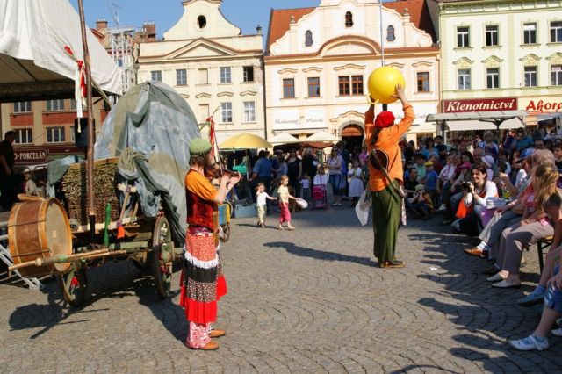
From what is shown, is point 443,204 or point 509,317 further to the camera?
point 443,204

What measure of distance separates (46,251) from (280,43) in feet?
141

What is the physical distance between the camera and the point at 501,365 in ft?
15.3

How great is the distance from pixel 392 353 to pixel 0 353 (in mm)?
3503

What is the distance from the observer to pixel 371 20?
152 feet

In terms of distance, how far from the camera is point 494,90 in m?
45.0

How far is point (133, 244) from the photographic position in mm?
6703

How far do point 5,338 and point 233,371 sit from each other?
2.66 m

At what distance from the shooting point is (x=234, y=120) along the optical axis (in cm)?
4822

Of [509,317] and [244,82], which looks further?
[244,82]

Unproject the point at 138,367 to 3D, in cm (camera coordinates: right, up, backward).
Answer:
(-116, -146, -504)

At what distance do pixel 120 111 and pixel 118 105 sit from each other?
204 millimetres

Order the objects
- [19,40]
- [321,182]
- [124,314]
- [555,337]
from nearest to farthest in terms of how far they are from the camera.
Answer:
1. [555,337]
2. [124,314]
3. [19,40]
4. [321,182]

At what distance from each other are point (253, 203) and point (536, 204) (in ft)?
37.1

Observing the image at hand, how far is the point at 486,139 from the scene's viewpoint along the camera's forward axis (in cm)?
1602

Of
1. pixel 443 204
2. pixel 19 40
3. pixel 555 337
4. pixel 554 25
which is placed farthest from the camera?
pixel 554 25

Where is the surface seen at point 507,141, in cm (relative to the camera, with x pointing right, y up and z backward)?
(716, 143, -1958)

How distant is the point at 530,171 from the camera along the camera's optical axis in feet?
25.9

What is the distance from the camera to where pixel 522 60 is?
4450 centimetres

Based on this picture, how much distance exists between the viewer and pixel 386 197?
28.1 ft

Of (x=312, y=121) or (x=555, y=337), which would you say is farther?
(x=312, y=121)

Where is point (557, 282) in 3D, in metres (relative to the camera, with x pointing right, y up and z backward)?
(2.22, -0.77, -4.99)

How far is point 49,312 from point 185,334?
2.07m
